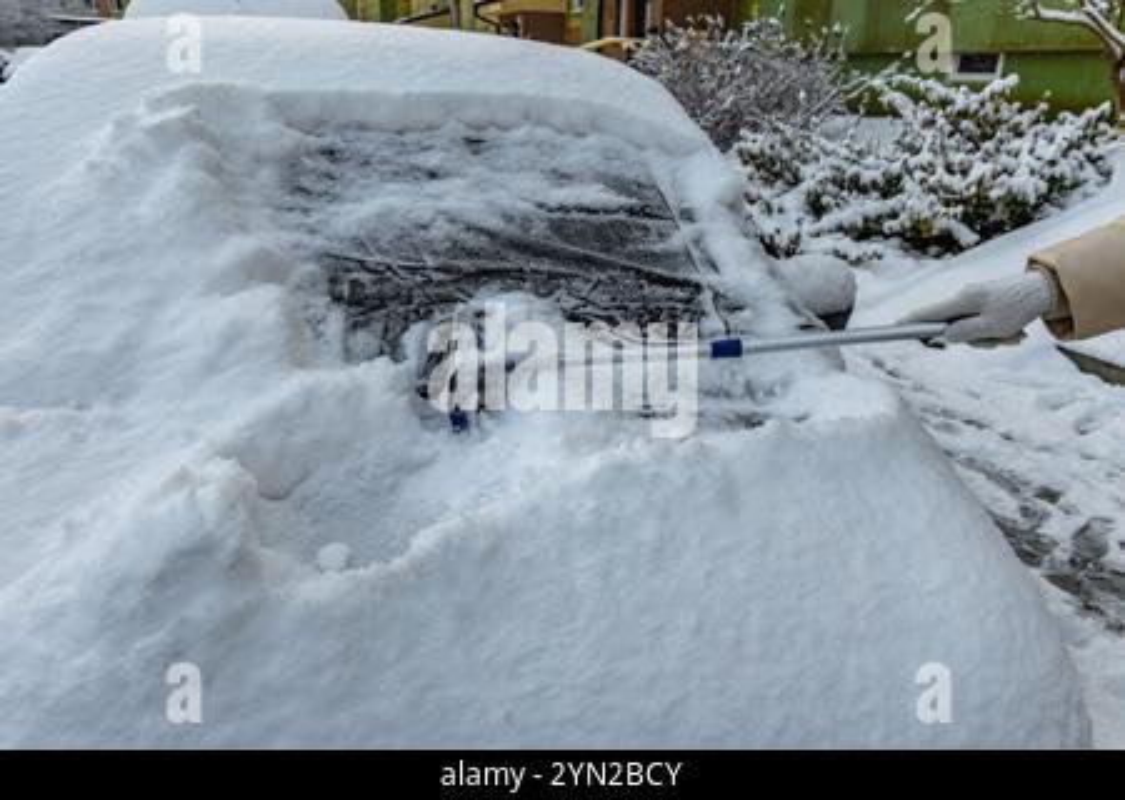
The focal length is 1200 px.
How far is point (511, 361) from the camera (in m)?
2.080
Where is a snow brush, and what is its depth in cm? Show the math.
Location: (751, 348)
Edges: (451, 378), (946, 323)
Size in pixels = sqrt((946 - 451)**2 + (378 - 323)**2) = 498 px
True size ~ 89.8 cm
Depth = focal length * true size / size in pixels = 1200 * 89.8 / 498 = 216.4 cm
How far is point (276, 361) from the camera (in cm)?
197.6
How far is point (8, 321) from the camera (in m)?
1.979
